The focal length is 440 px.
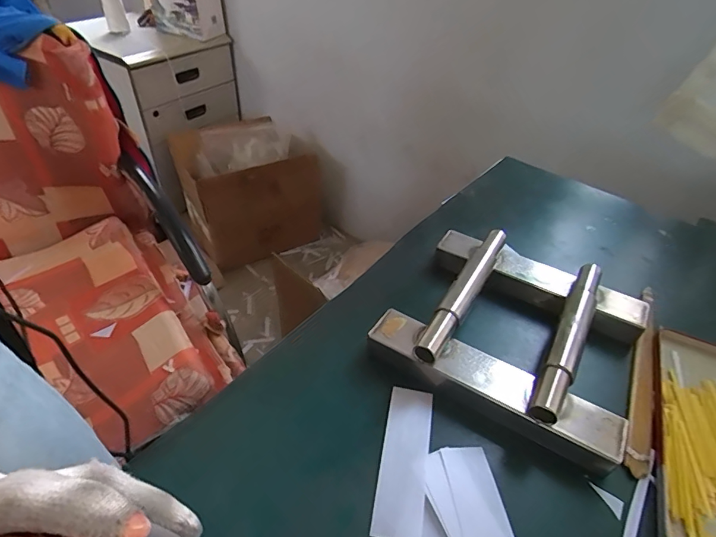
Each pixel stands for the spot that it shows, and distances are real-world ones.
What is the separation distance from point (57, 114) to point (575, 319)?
76.1 centimetres

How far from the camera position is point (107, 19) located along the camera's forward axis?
4.549 feet

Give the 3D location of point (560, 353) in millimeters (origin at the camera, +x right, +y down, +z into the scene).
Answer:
(155, 65, 336)

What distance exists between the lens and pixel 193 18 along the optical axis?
135.7 centimetres

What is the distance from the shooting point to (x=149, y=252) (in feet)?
2.654

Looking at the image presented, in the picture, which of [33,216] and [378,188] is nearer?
[33,216]

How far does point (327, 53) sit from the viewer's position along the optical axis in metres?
1.323

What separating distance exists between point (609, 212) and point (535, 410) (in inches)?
14.47

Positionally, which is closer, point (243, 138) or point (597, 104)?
point (597, 104)

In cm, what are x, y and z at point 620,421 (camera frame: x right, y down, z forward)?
(18.7, 10.9, 31.2)

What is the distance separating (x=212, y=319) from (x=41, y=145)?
397 mm

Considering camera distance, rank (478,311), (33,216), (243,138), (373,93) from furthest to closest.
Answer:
(243,138)
(373,93)
(33,216)
(478,311)

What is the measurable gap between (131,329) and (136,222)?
0.934 feet

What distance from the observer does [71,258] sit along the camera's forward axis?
0.735 metres

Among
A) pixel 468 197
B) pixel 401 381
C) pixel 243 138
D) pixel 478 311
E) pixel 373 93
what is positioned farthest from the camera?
pixel 243 138

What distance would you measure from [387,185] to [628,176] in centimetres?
64.5

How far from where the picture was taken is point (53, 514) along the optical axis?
13.7 cm

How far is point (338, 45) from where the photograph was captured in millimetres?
1292

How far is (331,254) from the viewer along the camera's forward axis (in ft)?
5.154

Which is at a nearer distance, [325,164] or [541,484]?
[541,484]

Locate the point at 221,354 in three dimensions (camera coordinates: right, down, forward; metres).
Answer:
(-0.197, 0.125, 0.635)

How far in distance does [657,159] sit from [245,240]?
1.126m

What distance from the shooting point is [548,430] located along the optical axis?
31.2cm
